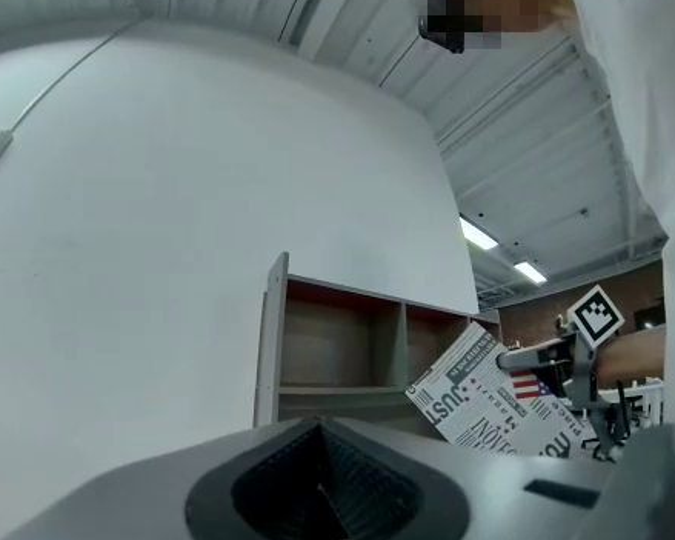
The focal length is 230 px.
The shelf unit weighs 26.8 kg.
<question>Nearer to camera: the point located at column 488, row 397, or the surface at column 312, row 305?</question>
<answer>The point located at column 488, row 397.</answer>
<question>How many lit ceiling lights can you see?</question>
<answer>Two lit lights</answer>
<question>How far is it from the surface at column 414, row 153 over to the point located at column 488, row 397?</question>
<answer>1363 millimeters.</answer>
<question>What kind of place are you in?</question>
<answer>You are in a large indoor space with a high white ceiling and a tall white wall.</answer>
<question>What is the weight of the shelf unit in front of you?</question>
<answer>26.8 kg</answer>
<question>Say the depth of the surface at column 414, row 153.</question>
<answer>1309 millimeters.</answer>
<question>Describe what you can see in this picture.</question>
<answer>A person's arm with a gripper device is by a box-like item with a newspaper-style print, in front of an open shelf unit beside a tall white wall.</answer>
<question>Distance of the surface at column 437, row 368 from the lens?</question>
<answer>358 millimeters.</answer>
